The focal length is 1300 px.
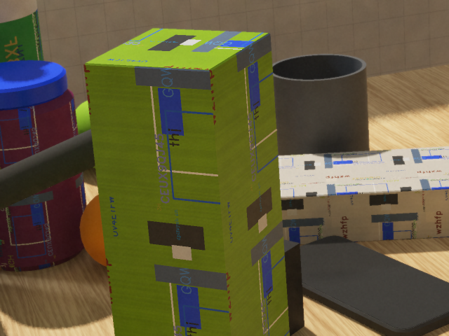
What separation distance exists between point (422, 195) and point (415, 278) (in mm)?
87

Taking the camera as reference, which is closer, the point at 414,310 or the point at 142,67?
the point at 142,67

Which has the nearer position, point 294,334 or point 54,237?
point 294,334

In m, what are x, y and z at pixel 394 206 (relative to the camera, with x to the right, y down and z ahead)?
(0.120, 0.027, 0.913)

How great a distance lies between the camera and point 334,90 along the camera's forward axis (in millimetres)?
998

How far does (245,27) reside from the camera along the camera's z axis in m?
1.49

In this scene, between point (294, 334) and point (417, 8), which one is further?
point (417, 8)

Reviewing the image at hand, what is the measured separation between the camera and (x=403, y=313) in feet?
2.61

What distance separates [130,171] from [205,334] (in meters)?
0.09

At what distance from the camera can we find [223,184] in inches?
25.36

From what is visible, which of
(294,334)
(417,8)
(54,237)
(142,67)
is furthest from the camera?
(417,8)

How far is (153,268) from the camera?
67.4cm

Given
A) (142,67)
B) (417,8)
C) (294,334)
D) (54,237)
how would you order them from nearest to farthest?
1. (142,67)
2. (294,334)
3. (54,237)
4. (417,8)

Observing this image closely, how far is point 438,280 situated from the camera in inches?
32.90

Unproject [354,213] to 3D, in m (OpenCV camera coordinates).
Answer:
(0.092, 0.032, 0.916)

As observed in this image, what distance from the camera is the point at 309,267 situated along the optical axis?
2.855 feet

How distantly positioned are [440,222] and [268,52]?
0.940 ft

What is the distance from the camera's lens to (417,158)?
969 mm

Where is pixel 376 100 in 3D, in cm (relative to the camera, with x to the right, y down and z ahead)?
(14.6, -6.5, 124.2)

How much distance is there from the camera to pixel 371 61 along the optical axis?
1.55m

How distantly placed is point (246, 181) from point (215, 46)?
0.07 m

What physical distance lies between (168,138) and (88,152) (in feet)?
0.48

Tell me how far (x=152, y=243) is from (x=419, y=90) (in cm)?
64.5
